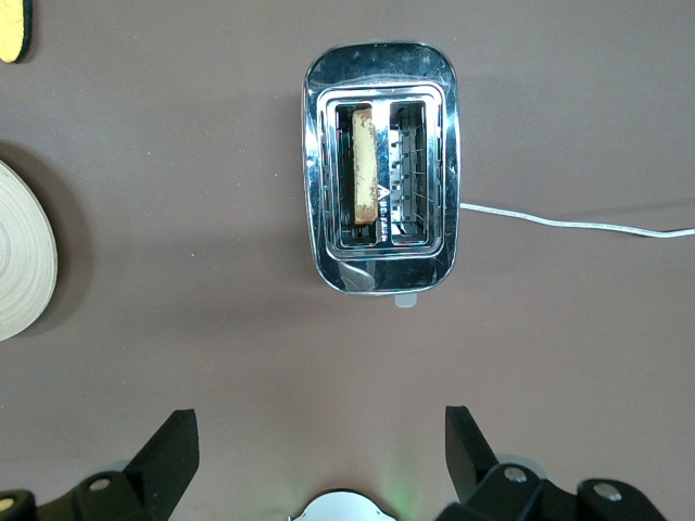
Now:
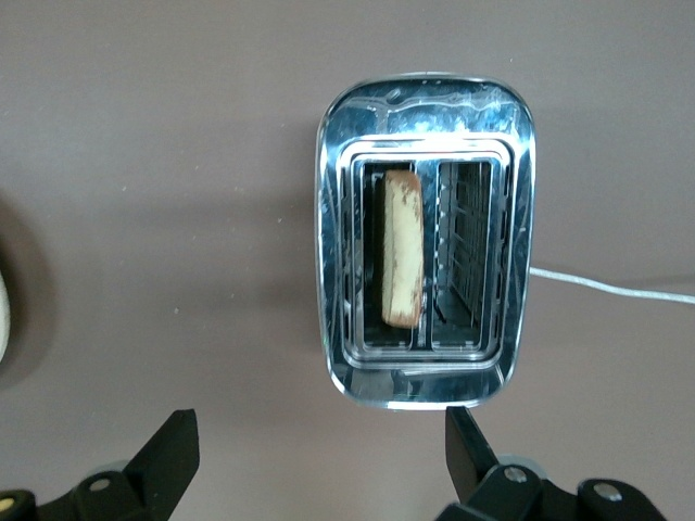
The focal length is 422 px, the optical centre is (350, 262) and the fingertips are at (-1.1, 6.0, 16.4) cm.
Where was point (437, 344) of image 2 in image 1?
[395, 241]
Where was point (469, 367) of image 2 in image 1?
[421, 257]
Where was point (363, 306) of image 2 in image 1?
[340, 215]
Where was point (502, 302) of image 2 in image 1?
[441, 206]
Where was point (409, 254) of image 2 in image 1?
[367, 161]
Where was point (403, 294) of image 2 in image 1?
[364, 190]
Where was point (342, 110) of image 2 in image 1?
[318, 67]
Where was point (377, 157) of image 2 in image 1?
[345, 102]
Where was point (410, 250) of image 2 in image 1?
[367, 157]
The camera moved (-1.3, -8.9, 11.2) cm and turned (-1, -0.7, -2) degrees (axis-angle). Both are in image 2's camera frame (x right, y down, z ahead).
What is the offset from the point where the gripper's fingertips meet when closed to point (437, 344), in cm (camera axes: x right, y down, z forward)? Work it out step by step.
Same point in image 1: (395, 241)
Lens distortion: small
Without the rotation = (395, 241) rotated by (1, 0.7, 2) degrees = (401, 235)
Shift in y = 235 - 344 = -109 px
Pixels from centre = 235 - 262 = -27 px
Depth = (focal length * move down - pixels from centre * move ahead) / shift = (422 * (-8.9) - (-27) * 11.2) / (-109) = (-3755.8 - (-302.4)) / (-109) = -3453.4 / (-109) = 31.7 cm
Right of the camera = (x - centre x) * depth / focal length = (437 - 350) * 31.7 / 422 = 6.5 cm
Down from the camera = (y - centre y) * depth / focal length = (344 - 262) * 31.7 / 422 = 6.2 cm
From the fingertips = (right, down, depth) - fingertips = (6.5, 6.2, 31.7) - (-1.1, 6.0, 16.4) = (7.6, 0.2, 15.3) cm
Would the fingertips close on that exact spot? no
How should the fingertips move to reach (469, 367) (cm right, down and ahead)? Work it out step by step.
Same point in image 1: (421, 257)
Lens distortion: small
Without the rotation = (421, 257) rotated by (1, 0.7, 2) degrees = (427, 252)
Shift in y = 252 - 367 = -115 px
Pixels from centre = 252 - 262 = -10 px
Depth = (focal length * move down - pixels from centre * move ahead) / shift = (422 * (-8.9) - (-10) * 11.2) / (-115) = (-3755.8 - (-112)) / (-115) = -3643.8 / (-115) = 31.7 cm
Right of the camera = (x - centre x) * depth / focal length = (469 - 350) * 31.7 / 422 = 8.9 cm
Down from the camera = (y - centre y) * depth / focal length = (367 - 262) * 31.7 / 422 = 7.9 cm
From the fingertips = (right, down, depth) - fingertips = (8.9, 7.9, 31.7) - (-1.1, 6.0, 16.4) = (10.0, 1.9, 15.3) cm
Would the fingertips close on that exact spot? no
